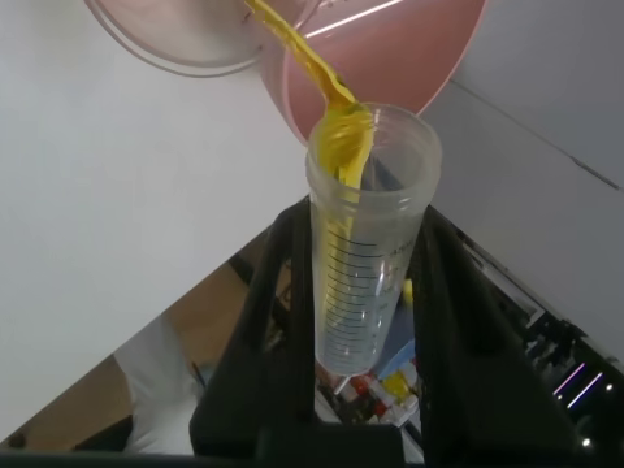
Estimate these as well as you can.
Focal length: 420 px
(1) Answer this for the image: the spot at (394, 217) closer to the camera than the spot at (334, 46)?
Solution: Yes
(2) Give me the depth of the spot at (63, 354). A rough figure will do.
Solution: 34 centimeters
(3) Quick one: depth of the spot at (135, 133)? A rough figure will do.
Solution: 24 centimeters
